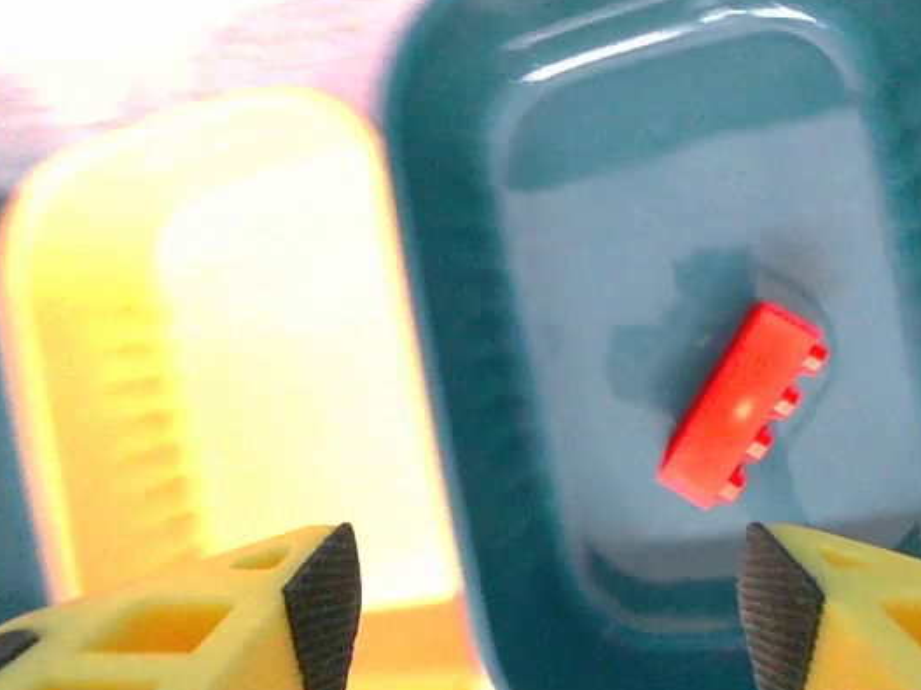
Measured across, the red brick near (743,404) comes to 2.3 cm.
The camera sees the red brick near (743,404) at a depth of 21.0 cm.
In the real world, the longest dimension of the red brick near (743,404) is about 6.7 cm.
